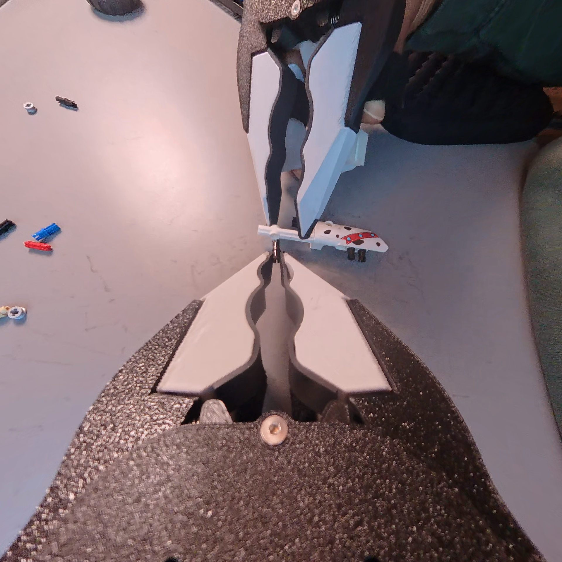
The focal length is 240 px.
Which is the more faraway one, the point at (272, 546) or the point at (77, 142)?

The point at (77, 142) is farther.

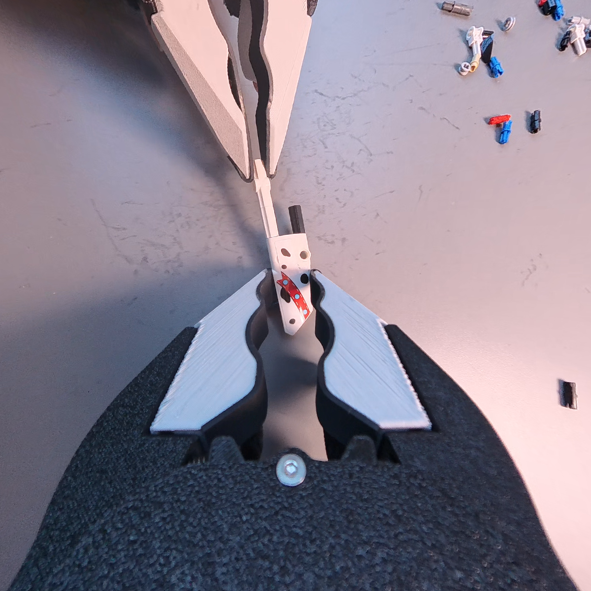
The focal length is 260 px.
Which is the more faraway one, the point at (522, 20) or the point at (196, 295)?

The point at (522, 20) is farther.

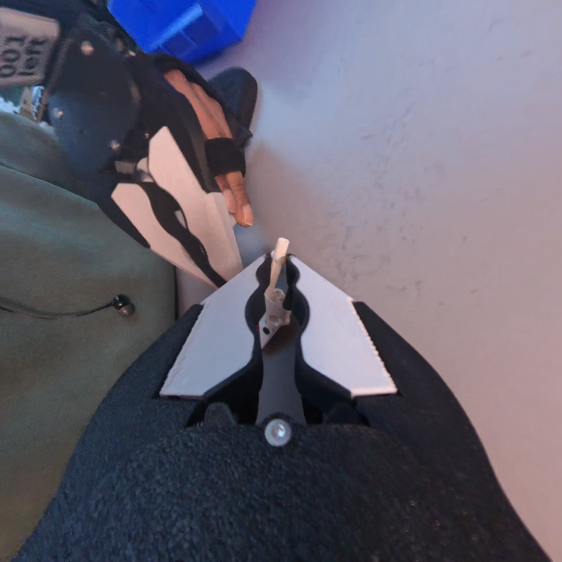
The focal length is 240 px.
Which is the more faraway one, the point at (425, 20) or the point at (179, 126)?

The point at (425, 20) is farther.

